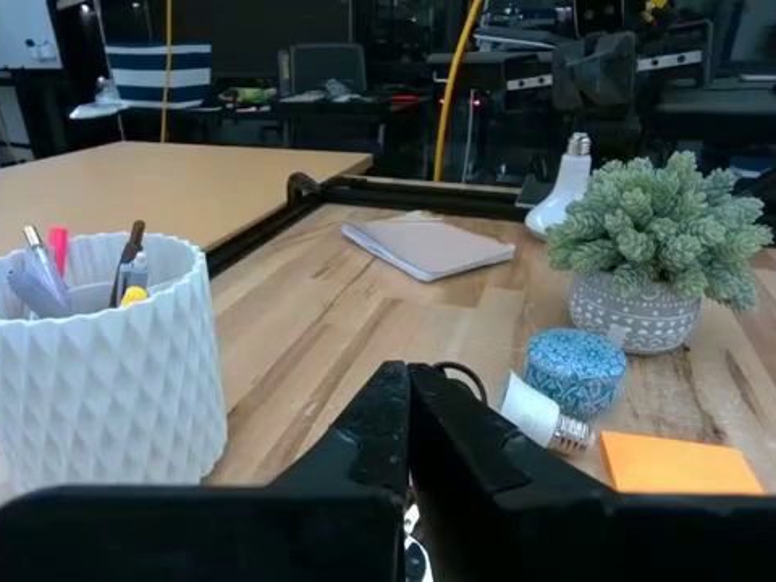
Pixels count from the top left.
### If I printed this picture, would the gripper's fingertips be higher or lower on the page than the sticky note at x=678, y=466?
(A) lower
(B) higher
(B)

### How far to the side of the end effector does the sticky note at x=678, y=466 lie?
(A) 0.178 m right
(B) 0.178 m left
(A)

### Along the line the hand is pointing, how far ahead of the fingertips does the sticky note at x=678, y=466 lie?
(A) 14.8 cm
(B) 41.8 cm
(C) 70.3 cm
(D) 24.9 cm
(A)

